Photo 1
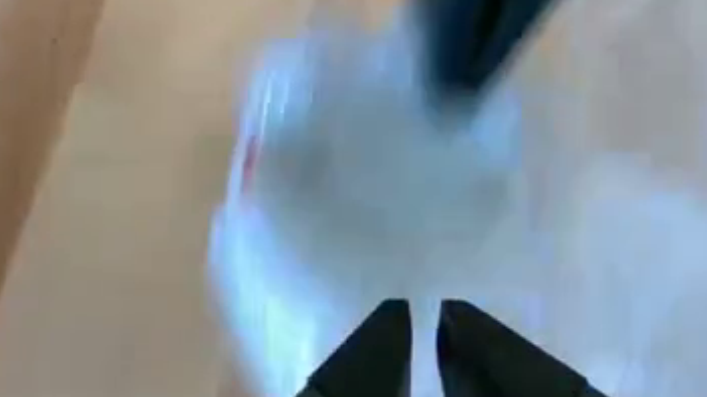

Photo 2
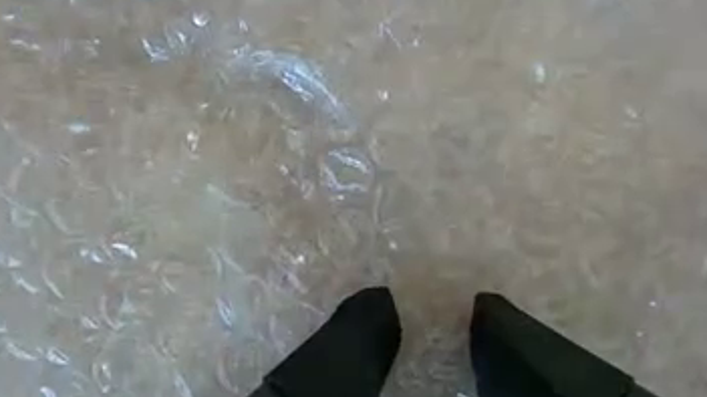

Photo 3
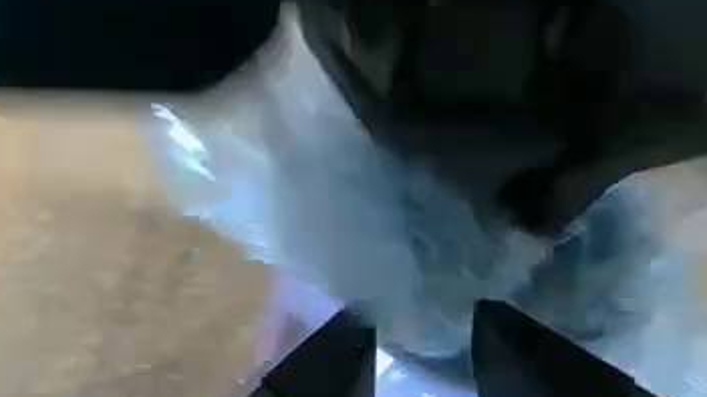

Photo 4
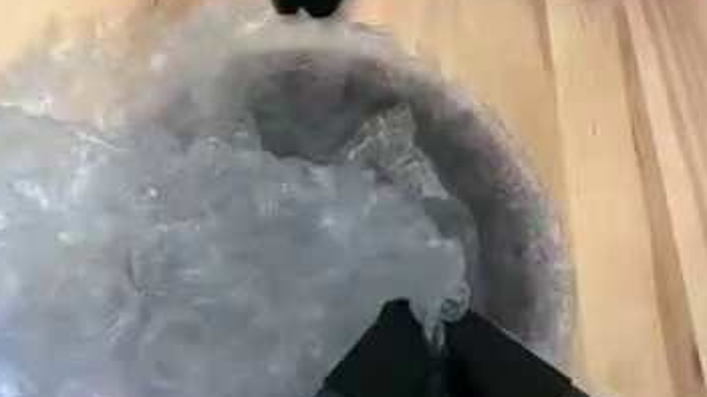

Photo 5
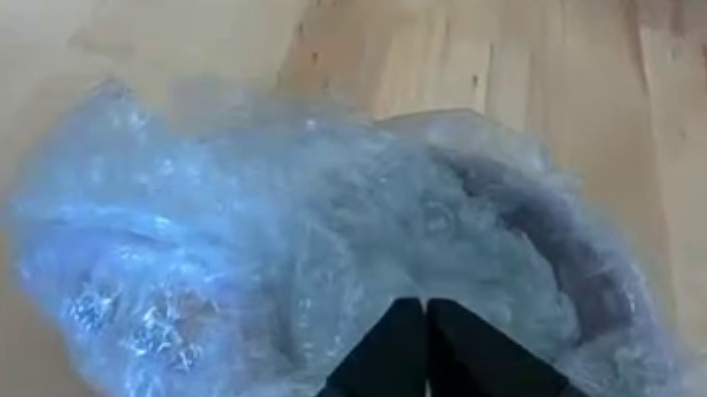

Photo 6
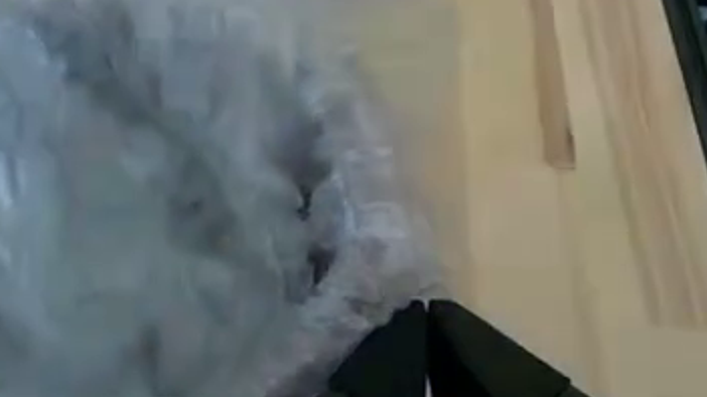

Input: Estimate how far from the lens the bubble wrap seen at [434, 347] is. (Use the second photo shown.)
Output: 113 millimeters
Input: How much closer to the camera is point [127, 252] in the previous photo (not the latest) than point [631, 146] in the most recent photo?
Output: 124 millimeters
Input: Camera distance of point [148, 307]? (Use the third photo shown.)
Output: 239 millimeters
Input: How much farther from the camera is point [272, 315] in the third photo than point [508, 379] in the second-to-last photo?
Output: 171 millimeters
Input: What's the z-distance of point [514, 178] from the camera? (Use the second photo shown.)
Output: 116 millimeters
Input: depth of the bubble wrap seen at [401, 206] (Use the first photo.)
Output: 284 millimeters
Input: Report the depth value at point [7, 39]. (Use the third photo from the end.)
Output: 259 millimeters
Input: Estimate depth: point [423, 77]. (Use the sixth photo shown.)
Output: 267 millimeters
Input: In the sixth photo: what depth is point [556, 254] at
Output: 239 millimeters
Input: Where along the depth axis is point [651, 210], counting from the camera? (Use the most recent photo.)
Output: 260 millimeters
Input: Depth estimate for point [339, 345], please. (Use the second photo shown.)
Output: 84 millimeters
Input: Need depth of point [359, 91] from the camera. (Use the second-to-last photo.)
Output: 310 millimeters
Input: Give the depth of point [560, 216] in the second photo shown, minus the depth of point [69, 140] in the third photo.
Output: -150 millimeters
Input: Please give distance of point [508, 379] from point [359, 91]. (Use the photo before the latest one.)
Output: 247 millimeters
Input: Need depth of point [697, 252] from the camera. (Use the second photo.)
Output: 117 millimeters
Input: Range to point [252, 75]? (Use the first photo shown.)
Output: 283 millimeters
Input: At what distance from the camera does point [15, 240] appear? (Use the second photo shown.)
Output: 110 millimeters
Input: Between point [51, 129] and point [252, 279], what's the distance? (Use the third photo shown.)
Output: 104 millimeters
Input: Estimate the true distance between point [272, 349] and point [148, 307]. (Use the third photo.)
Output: 48 millimeters
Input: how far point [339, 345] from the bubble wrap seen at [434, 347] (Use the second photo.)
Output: 34 millimeters
